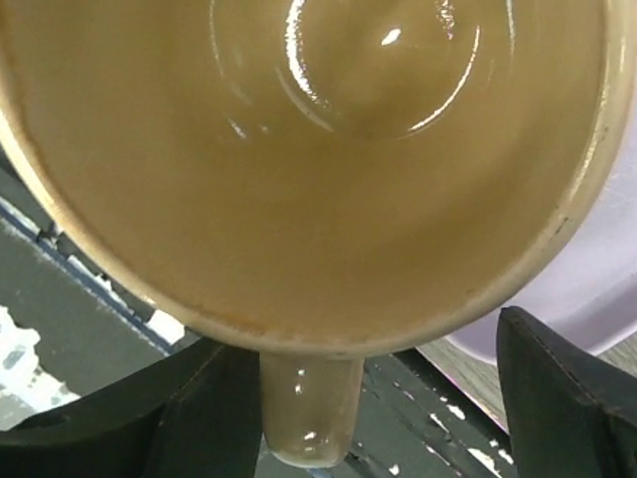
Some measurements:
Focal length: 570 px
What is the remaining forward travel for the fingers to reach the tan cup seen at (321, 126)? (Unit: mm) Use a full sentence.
The forward distance from the fingertips along the approach axis to the tan cup seen at (321, 126) is 37 mm.
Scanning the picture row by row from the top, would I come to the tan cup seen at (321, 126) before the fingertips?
Yes.
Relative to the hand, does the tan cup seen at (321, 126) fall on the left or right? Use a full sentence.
For alignment with the tan cup seen at (321, 126), the direction of travel is left.
